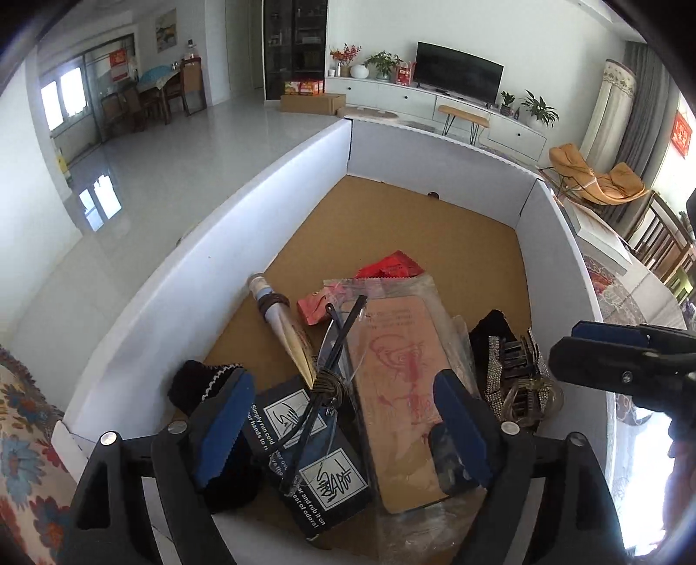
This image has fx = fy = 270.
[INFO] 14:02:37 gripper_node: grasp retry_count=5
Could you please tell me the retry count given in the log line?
The log line gives a retry count of 5.
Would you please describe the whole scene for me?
An open box with white walls and a brown base holds a mix of small items, including a black printed packet, a clear plastic bag and a hair claw clip. Dark gripper fingers with blue pads reach in from the edges of the picture. Behind the box is a bright room with a shiny floor, a television on a white cabinet, plants and a dining table.
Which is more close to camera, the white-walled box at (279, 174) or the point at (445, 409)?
the point at (445, 409)
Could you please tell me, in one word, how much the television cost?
Unknown
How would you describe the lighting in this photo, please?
The room is brightly lit, with daylight coming through a window and reflecting off the shiny floor.
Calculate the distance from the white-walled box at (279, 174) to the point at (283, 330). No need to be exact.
14 cm
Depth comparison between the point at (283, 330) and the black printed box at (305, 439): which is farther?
the point at (283, 330)
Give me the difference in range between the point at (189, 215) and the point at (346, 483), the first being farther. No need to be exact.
115 cm
